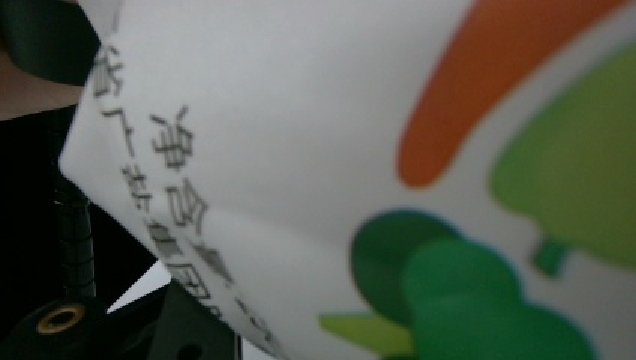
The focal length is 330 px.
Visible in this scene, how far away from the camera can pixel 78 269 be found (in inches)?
5.09

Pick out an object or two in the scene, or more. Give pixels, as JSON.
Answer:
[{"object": "pouch", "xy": [315, 135]}]
